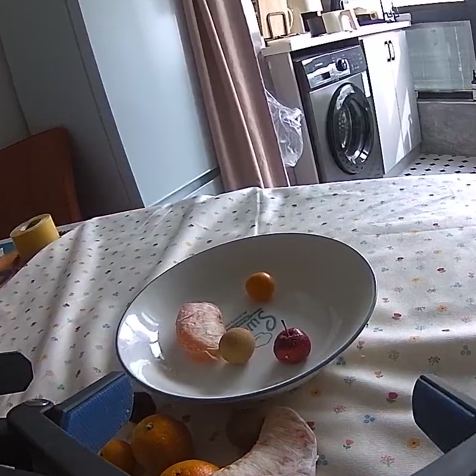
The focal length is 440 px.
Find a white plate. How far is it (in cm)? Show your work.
Position in the image: (324, 293)
Endpoints: (116, 348), (375, 288)
Size in the image = √((375 - 116)² + (348 - 288)²) = 266 px
Actual size ≈ 19.7 cm
Depth = focal length × actual size / size in the image = 440 × 19.7 / 266 = 32.6 cm
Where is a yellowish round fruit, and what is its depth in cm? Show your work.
Position in the image: (236, 346)
Endpoints: (225, 360), (248, 331)
Size in the image = √((248 - 225)² + (360 - 331)²) = 37 px
Actual size ≈ 2.8 cm
Depth = focal length × actual size / size in the image = 440 × 2.8 / 37 = 33.3 cm
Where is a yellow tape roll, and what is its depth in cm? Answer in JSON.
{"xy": [34, 232], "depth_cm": 63.3}
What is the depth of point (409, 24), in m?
2.28
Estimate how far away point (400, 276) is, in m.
0.37
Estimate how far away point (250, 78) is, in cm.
132.9
